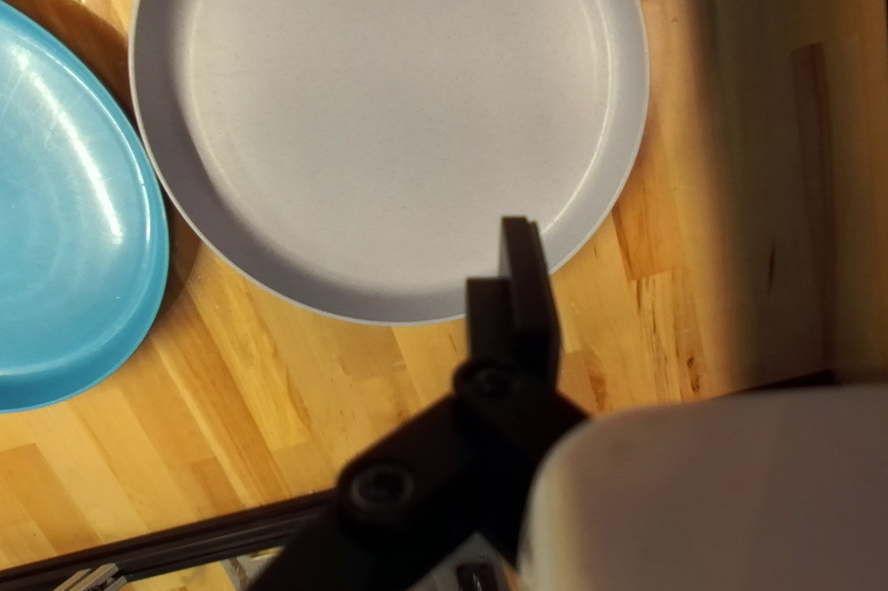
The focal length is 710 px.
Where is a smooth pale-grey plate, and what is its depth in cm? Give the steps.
Location: (388, 52)
Endpoints: (137, 112), (645, 112)
Apparent size = 645 - 137 = 508 px
Real size ≈ 25.1 cm
Depth = focal length · real size / apparent size = 710 · 25.1 / 508 = 35.1 cm
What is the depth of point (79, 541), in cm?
49.2
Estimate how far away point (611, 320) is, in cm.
42.4
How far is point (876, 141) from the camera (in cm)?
38.0
